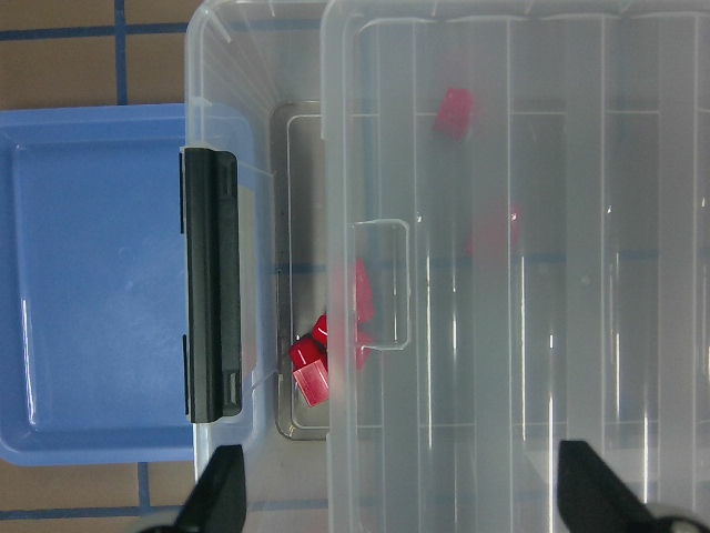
[request] Camera-to-pixel (252, 141) range, in cm?
[reply] 44.2 cm
[request] Pixel (277, 412) is how far from the camera, in cm?
[reply] 50.1 cm
[request] I want to know how far pixel (279, 430) is from pixel (205, 432). Report lengths in cm.
[reply] 18.3 cm
[request] From the camera's point of view, how much farther is pixel (279, 430) than pixel (205, 432), in cm?
[reply] 17.4 cm
[request] How far is pixel (274, 444) from me, looking through this camera, in cm?
[reply] 50.1 cm
